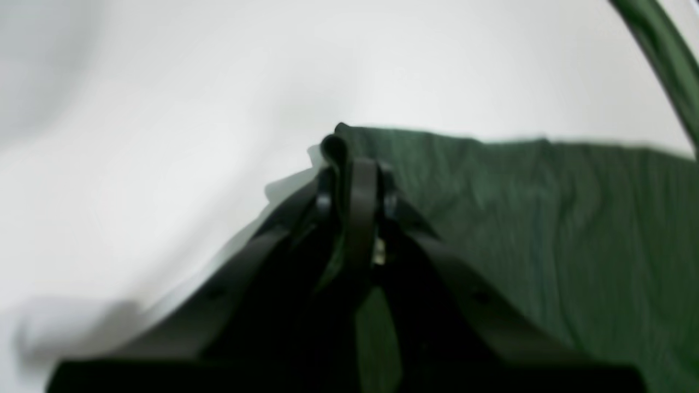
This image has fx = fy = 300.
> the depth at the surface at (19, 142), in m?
Roughly 0.09m.
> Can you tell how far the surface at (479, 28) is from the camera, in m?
Roughly 0.15m.
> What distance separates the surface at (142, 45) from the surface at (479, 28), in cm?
Roughly 15cm.
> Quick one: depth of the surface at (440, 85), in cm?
Roughly 14cm.
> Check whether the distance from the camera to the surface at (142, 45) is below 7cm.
No.
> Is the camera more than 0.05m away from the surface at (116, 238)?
Yes.
